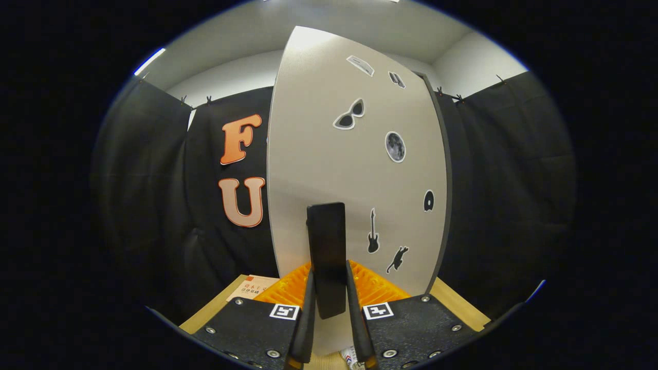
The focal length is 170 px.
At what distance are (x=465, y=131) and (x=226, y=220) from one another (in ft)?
5.48

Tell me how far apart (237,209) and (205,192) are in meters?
0.28

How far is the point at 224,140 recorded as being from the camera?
81.2cm

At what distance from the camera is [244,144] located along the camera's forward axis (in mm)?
809

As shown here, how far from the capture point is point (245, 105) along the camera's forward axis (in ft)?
2.67

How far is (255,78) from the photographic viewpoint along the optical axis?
2.811 ft

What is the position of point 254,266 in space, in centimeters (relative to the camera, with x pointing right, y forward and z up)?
(-46.8, 83.2, -51.4)

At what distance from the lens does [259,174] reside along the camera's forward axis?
80.5 centimetres

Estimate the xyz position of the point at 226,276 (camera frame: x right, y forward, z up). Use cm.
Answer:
(-68.9, 79.1, -62.9)

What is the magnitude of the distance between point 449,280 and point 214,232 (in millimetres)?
1620

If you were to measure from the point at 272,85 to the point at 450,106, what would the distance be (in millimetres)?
1246

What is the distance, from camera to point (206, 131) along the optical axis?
2.643ft

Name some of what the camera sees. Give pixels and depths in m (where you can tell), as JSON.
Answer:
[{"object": "shoe cabinet door", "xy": [329, 154]}, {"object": "wooden table", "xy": [205, 316]}, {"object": "book", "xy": [252, 288], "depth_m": 0.531}]

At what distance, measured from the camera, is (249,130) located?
2.655 feet

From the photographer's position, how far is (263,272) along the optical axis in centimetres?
83.4
